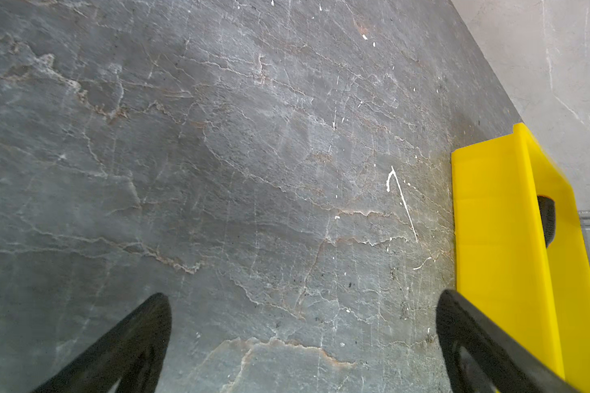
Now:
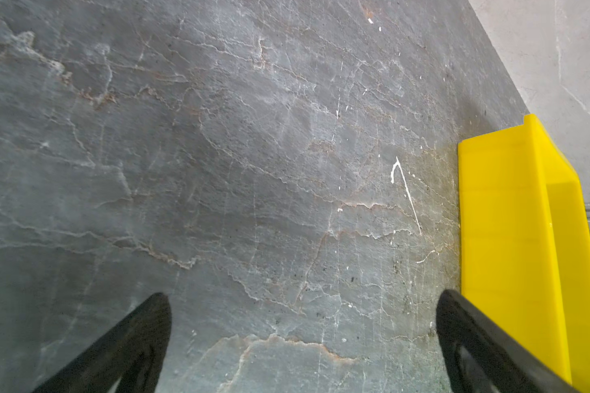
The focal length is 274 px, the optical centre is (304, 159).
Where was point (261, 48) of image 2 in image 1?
[261, 65]
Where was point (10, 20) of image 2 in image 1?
[33, 44]
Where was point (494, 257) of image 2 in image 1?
[489, 263]
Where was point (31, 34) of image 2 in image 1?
[51, 56]
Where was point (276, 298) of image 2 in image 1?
[276, 302]
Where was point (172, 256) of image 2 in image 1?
[177, 261]
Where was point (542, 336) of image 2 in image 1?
[537, 340]
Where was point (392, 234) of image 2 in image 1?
[388, 241]
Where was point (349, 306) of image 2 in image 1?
[347, 311]
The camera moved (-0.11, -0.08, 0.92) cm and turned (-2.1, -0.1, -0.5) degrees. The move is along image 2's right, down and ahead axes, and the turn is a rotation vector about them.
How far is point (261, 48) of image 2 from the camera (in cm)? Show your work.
Match in image 1: (261, 65)
Lens distortion: small, but non-square pixels can throw off triangulation
Depth by eye ≈ 18.0 cm
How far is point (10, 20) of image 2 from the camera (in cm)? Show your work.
Match in image 1: (33, 44)
Lens distortion: small, but non-square pixels can throw off triangulation
Depth by eye ≈ 10.8 cm
